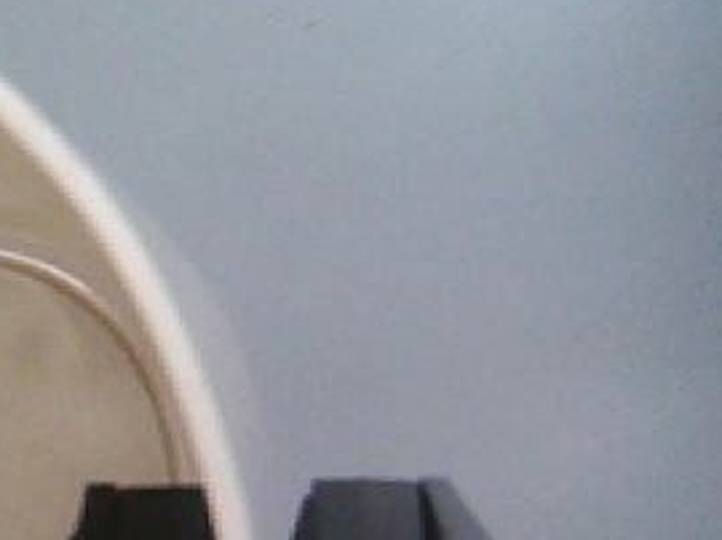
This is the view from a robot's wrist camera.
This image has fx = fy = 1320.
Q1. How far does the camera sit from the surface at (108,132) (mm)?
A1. Looks like 1209 millimetres.

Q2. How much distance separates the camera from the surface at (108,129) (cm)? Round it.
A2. Approximately 121 centimetres.

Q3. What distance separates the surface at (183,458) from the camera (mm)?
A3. Roughly 197 millimetres.

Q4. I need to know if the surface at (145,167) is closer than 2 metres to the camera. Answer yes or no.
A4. Yes

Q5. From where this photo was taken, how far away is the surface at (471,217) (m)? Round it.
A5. Its depth is about 1.16 metres.

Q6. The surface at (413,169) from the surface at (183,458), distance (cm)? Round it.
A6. Best guess: 100 centimetres.

